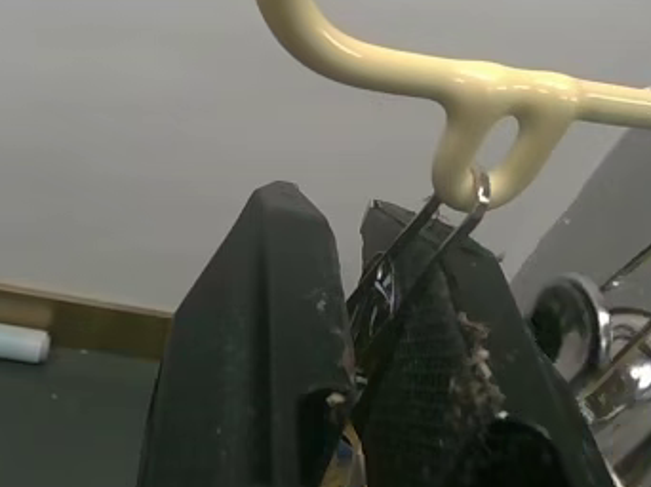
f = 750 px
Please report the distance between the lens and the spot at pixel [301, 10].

8.2 cm.

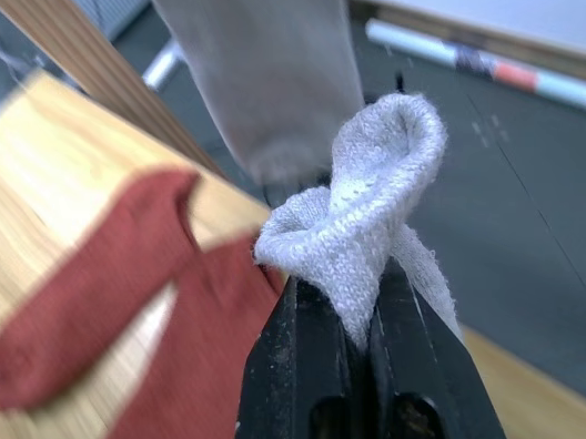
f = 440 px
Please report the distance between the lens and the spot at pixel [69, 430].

25.8 cm.

